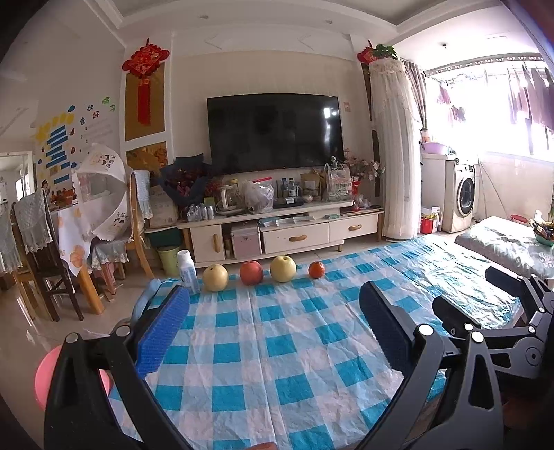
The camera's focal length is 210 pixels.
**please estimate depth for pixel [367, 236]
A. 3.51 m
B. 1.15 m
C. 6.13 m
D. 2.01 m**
D.

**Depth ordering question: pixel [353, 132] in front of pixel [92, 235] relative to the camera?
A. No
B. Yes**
A.

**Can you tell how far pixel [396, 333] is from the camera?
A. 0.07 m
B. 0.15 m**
A.

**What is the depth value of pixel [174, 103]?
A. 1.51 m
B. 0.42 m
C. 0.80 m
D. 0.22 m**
A.

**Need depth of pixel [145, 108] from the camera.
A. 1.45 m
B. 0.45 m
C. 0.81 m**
A.

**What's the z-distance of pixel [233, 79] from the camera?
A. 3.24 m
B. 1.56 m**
B.

